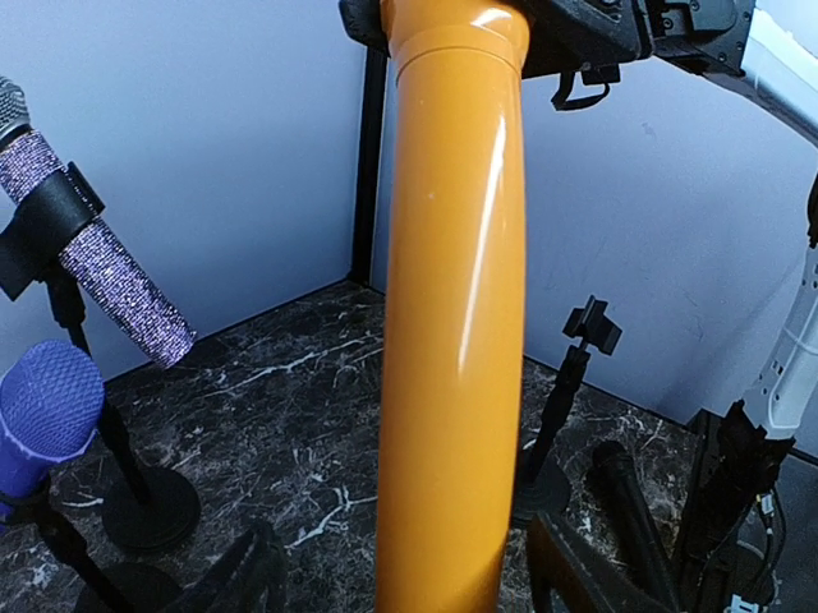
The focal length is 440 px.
If the gripper moved a little to the right in this view, would it get closer to the black microphone at column 629, row 511? yes
If I nudge the purple microphone at column 53, row 392 away from the black microphone at column 629, row 511, which way does it travel in the photo, right or left? left
If the picture were flipped upside down, would the black microphone at column 629, row 511 be above the purple microphone at column 53, row 392? yes
